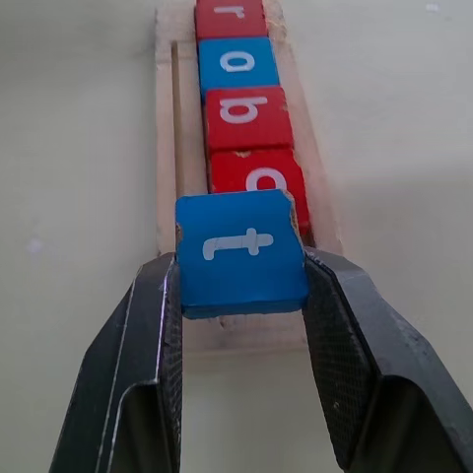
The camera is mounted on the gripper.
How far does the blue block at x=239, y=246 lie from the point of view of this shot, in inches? 3.8 inches
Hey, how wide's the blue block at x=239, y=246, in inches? 1.2 inches
